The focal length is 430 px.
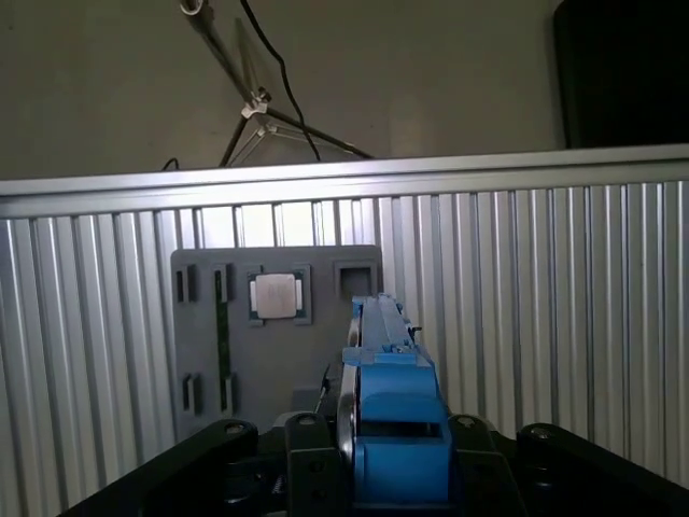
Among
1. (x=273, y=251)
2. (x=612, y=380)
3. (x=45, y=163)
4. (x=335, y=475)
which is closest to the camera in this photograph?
(x=335, y=475)

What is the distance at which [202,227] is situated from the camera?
0.421m

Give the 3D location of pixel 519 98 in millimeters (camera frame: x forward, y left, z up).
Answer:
(1241, -515, 486)

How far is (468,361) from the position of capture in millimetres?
439

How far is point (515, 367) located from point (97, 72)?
133.0cm

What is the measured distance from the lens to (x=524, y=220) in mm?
437

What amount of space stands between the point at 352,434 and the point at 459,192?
1.202 ft

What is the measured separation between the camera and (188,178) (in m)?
0.418

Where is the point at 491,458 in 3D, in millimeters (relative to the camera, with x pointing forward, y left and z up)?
(92, -32, -42)

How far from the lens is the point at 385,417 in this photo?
0.360 ft

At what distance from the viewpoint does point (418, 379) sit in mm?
119

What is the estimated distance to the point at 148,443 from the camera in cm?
42.7

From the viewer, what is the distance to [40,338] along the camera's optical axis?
41.8 cm

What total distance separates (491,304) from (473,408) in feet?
0.362

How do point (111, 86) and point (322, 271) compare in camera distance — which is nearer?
point (322, 271)

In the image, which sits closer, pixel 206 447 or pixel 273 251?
pixel 206 447

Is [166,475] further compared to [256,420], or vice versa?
[256,420]

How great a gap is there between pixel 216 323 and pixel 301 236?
11.8 centimetres

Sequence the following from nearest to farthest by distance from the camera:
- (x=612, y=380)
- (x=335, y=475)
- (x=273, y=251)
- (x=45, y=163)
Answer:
(x=335, y=475)
(x=273, y=251)
(x=612, y=380)
(x=45, y=163)

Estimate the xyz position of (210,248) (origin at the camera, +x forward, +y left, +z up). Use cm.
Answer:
(42.1, 13.2, 1.6)

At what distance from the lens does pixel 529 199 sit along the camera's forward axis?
1.442 feet

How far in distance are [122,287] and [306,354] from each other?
0.638 ft

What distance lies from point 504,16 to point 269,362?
1.286m
